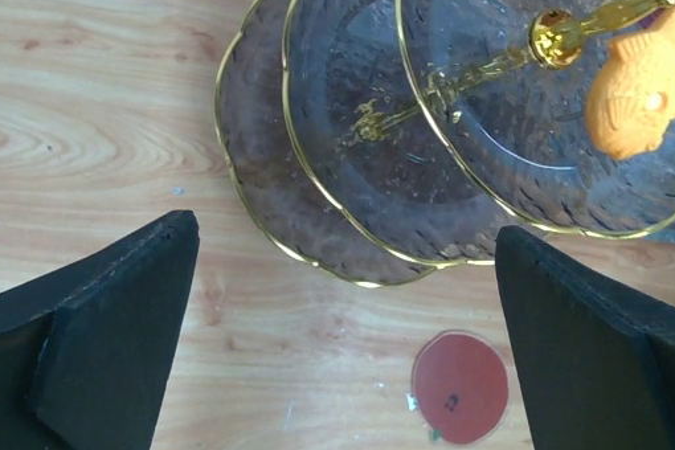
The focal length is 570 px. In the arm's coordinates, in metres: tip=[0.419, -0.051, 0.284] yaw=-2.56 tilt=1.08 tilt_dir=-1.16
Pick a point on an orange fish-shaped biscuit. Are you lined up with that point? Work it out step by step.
Orange fish-shaped biscuit: at (635, 95)
Going straight down, the gripper lands at: (234, 249)
Error right in the image: about 0.117 m
Error up in the image: about 0.055 m
Image right, in the arm's axes = (cos(yaw), sin(yaw)) = (cos(-2.56), sin(-2.56)) = (-0.836, -0.549)
Image up, in the arm's axes = (-sin(yaw), cos(yaw)) = (0.549, -0.836)
Move = error right * image right + error up * image up = 0.117 * (-0.836, -0.549) + 0.055 * (0.549, -0.836) = (-0.068, -0.110) m
New position = tip + move = (0.419, -0.051) + (-0.068, -0.110) = (0.351, -0.161) m
Distance to move = sqrt((-0.068)^2 + (-0.110)^2) = 0.129 m
Lined up (within 0.02 m)? 0.129 >= 0.02, so no
